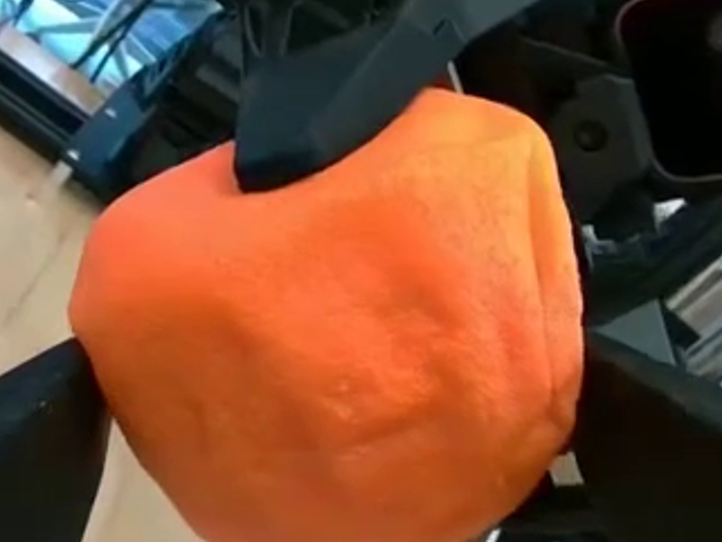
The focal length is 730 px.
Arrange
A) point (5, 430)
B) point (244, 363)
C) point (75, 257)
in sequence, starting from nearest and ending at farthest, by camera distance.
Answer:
point (5, 430) → point (244, 363) → point (75, 257)

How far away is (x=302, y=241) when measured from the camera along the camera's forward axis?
0.303 ft

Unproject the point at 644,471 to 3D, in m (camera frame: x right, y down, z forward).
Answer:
(0.032, 0.023, 0.091)

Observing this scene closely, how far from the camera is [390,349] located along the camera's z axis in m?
0.094

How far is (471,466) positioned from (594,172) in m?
0.103

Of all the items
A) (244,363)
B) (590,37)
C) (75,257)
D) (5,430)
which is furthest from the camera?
(75,257)

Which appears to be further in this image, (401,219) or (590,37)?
(590,37)

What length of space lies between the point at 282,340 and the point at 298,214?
0.054 ft

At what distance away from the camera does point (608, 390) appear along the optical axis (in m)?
0.097

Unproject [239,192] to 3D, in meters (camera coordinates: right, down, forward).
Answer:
(-0.017, -0.011, 0.101)

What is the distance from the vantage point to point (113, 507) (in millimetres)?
377

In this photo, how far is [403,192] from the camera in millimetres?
93

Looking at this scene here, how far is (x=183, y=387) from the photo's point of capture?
9.5cm

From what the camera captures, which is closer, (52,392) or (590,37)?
(52,392)

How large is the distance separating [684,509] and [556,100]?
0.112 metres

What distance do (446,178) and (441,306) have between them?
16 millimetres

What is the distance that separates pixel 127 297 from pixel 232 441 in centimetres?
2.4

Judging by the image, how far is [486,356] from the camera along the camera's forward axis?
0.094m

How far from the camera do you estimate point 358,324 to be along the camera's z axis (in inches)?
3.66

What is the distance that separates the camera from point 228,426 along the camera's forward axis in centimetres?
9.5

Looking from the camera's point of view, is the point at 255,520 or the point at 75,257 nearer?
the point at 255,520

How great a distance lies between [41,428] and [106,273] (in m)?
0.025

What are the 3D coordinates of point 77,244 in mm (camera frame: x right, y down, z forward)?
(-209, -20, 515)
